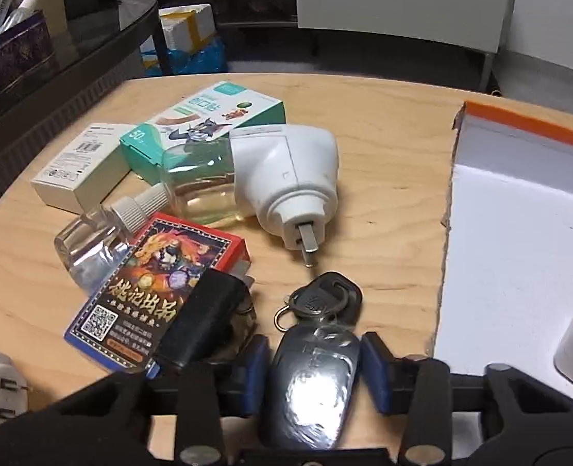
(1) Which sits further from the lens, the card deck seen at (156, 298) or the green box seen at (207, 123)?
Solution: The green box.
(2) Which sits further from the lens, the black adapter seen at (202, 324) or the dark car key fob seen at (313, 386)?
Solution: The black adapter.
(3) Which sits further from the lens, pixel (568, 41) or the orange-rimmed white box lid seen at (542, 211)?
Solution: Pixel (568, 41).
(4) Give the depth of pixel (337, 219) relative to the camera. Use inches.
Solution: 8.6 inches.
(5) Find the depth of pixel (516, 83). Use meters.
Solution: 1.152 meters.
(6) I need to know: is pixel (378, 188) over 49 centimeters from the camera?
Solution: No.
